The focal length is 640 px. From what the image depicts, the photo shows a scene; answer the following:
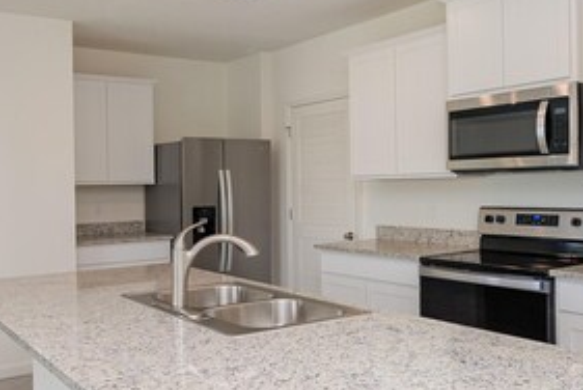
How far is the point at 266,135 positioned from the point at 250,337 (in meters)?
4.11

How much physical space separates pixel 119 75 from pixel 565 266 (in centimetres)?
383

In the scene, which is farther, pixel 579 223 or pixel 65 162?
pixel 65 162

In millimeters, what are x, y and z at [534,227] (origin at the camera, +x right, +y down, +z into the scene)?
(1284, 178, 3631)

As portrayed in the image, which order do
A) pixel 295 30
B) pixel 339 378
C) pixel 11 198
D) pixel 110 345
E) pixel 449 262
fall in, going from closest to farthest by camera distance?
pixel 339 378
pixel 110 345
pixel 449 262
pixel 11 198
pixel 295 30

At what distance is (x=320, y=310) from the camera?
2.11 meters

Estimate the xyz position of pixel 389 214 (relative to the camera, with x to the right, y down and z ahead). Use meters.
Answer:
(0.67, 0.15, 4.68)

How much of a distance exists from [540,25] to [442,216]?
1.40 meters

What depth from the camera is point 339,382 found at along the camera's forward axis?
133 cm

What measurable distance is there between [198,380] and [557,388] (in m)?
0.71

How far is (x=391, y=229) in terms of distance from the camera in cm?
463

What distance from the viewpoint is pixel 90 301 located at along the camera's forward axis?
2181mm

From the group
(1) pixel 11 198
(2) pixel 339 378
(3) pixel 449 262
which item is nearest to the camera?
(2) pixel 339 378

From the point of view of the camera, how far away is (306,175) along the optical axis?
5414 mm

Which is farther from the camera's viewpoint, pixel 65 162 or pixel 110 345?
pixel 65 162

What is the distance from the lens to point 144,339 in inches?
65.7

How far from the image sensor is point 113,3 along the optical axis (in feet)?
13.1

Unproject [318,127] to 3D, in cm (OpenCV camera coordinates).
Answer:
(20, -55, 532)

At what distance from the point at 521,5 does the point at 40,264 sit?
332cm

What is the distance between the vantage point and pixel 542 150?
3232mm

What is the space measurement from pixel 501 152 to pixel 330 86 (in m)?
1.97

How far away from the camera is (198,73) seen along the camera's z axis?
19.6 feet

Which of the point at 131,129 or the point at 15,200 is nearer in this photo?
the point at 15,200
